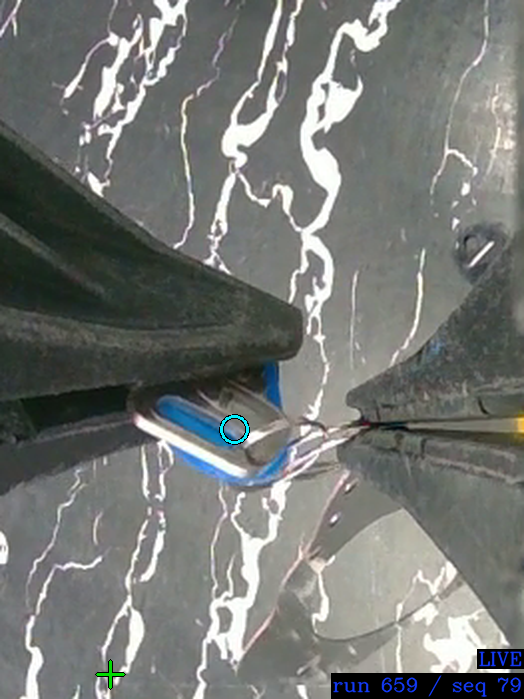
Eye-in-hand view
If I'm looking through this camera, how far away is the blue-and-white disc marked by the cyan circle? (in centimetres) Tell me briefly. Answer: It's 12.9 cm away.
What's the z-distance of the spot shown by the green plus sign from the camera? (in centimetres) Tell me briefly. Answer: The spot shown by the green plus sign sits about 41.2 cm away.
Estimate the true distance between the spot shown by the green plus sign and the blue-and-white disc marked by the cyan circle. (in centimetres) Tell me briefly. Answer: About 32.7 cm, straight-line.
